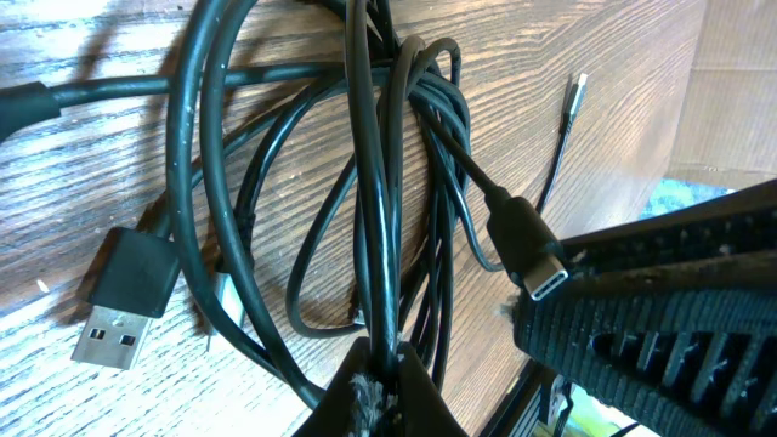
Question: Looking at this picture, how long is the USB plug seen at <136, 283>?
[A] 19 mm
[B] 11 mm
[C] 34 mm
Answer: [C] 34 mm

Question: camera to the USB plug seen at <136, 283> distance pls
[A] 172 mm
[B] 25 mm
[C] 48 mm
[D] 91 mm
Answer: [D] 91 mm

